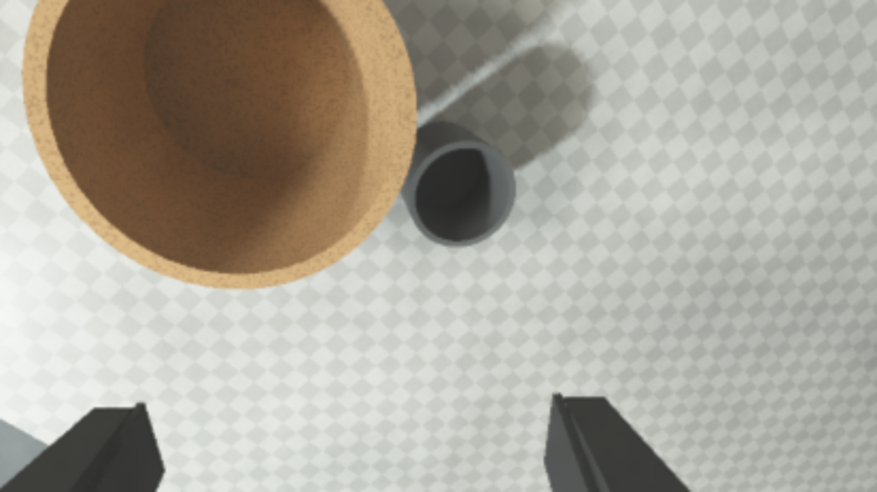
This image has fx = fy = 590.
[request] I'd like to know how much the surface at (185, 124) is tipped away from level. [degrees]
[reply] about 0 deg
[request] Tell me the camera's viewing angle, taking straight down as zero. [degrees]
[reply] about 26 deg
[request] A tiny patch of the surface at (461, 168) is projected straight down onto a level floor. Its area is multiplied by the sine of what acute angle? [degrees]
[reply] about 90 deg
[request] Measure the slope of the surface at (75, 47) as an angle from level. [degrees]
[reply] about 88 deg
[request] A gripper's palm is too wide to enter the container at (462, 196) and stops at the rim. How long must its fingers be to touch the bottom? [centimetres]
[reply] about 4 centimeters
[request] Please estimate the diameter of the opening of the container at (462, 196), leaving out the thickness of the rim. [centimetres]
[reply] about 3 centimeters
